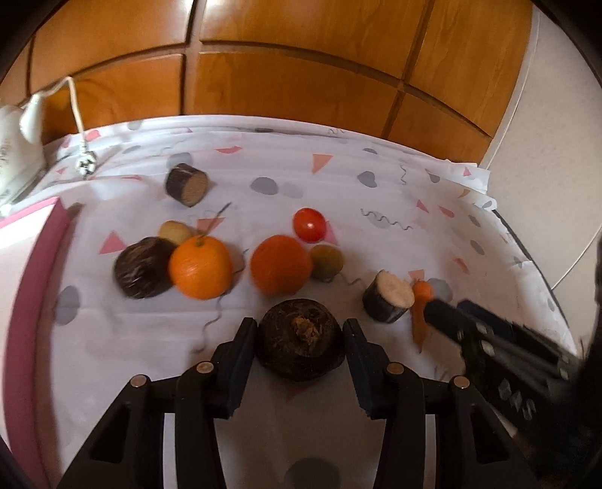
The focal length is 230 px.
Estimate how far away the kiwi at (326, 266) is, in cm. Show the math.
True size ≈ 2.7 cm
Edges: (326, 244), (326, 282)
Apparent size = 282 − 244 = 38 px
Distance from the camera = focal length × true size / apparent size = 230 × 2.7 / 38 = 16.3 cm
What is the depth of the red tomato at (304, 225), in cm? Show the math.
True size ≈ 2.8 cm
Edges: (292, 225), (327, 225)
Apparent size = 327 − 292 = 35 px
Distance from the camera = focal length × true size / apparent size = 230 × 2.8 / 35 = 18.4 cm
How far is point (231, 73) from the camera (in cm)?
26.3
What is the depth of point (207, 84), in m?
0.267
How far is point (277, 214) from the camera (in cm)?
20.8
